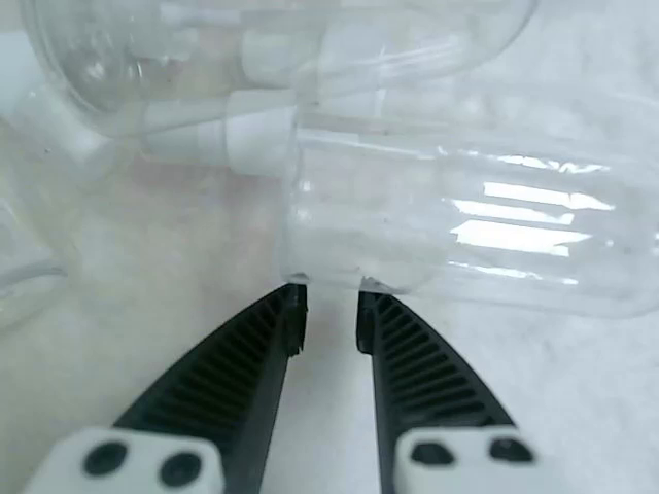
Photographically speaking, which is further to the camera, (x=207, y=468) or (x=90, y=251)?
(x=90, y=251)

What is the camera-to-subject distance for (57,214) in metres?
0.16

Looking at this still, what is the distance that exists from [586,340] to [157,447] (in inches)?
6.04

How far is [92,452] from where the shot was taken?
2.82 inches

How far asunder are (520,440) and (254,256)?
109 millimetres

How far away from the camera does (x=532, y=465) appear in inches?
2.82

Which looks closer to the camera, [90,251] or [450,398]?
[450,398]

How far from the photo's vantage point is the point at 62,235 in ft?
0.54

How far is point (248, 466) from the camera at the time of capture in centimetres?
8.7

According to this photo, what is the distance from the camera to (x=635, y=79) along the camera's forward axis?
0.574ft

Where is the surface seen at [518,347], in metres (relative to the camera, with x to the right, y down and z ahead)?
(0.066, 0.036, 0.169)

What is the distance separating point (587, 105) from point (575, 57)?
1.9cm

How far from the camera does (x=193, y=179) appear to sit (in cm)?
16.3

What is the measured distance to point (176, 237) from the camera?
0.534ft

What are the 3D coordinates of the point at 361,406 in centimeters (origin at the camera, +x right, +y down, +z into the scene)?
(0.8, 5.5, 16.2)

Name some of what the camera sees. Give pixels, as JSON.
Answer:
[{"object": "ribbed clear bottle", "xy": [464, 226]}]

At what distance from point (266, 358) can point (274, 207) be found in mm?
70

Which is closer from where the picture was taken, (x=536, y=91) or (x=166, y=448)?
(x=166, y=448)
